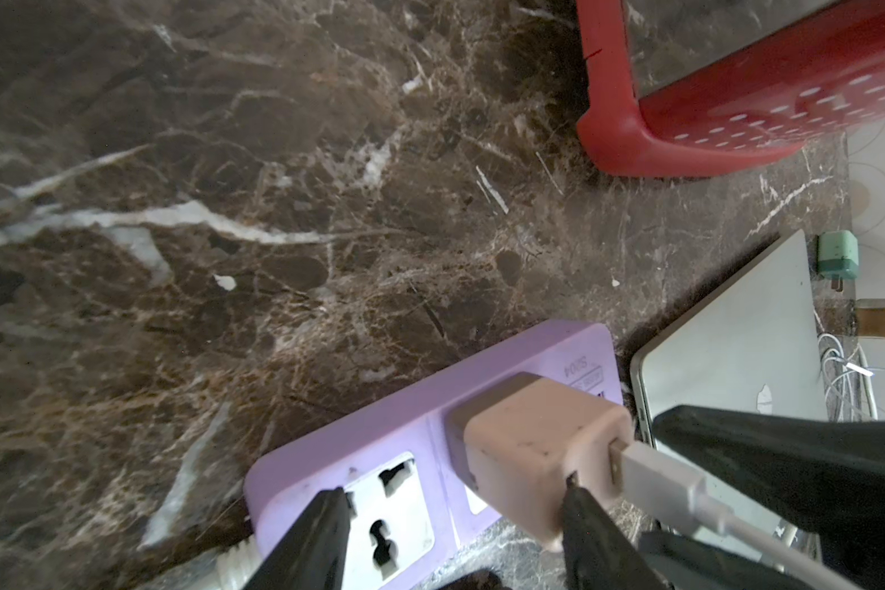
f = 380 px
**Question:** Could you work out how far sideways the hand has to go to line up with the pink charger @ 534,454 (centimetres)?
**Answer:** right by 2.2 centimetres

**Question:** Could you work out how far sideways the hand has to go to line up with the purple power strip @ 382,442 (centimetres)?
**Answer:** left by 2.1 centimetres

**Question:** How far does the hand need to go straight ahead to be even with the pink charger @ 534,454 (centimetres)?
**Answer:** about 0.9 centimetres

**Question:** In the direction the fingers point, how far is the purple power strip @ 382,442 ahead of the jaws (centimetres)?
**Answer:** about 2.4 centimetres

